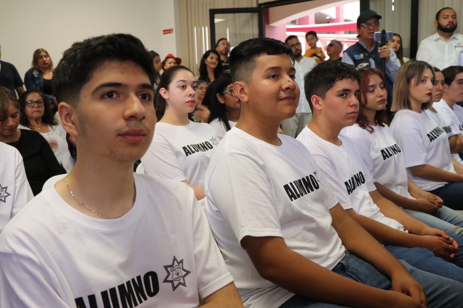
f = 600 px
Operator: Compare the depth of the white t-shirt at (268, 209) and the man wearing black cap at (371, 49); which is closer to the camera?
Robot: white t-shirt
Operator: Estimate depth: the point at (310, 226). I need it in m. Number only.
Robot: 1.91
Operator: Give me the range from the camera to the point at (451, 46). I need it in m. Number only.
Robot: 5.18
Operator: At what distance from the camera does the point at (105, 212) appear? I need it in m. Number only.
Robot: 1.58
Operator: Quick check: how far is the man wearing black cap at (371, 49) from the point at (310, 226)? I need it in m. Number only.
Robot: 2.75
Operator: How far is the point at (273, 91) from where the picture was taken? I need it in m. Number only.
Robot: 2.00
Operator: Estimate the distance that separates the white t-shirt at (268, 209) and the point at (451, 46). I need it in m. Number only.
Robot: 3.98
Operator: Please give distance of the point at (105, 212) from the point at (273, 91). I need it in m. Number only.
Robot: 0.73
